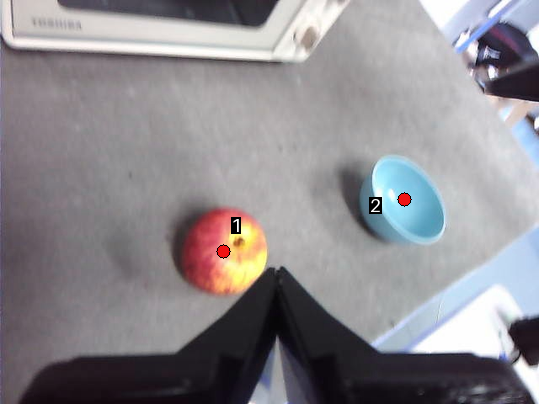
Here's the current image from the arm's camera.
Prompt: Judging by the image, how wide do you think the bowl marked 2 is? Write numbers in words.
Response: eleven centimetres

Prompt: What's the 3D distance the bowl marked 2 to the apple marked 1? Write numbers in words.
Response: thirty centimetres

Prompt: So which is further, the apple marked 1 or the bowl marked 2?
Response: the bowl

